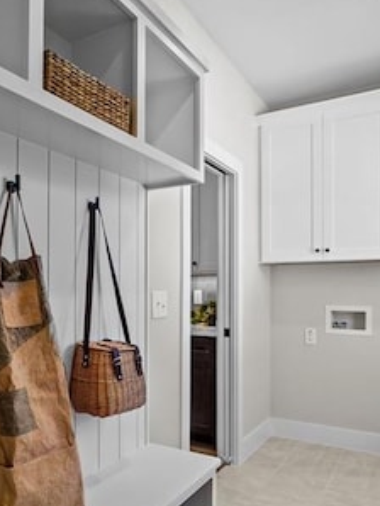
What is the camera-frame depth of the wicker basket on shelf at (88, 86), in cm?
113.9
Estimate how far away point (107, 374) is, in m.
1.35
